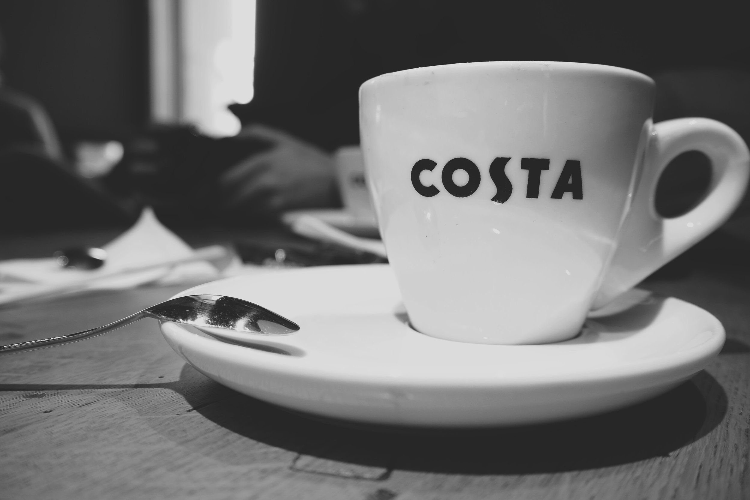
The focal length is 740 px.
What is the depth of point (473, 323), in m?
0.23
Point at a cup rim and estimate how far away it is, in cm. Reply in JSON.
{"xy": [515, 67], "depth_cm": 20.6}
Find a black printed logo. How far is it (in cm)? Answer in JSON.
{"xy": [500, 178], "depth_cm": 21.5}
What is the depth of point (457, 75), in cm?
21.2
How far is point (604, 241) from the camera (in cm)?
23.1
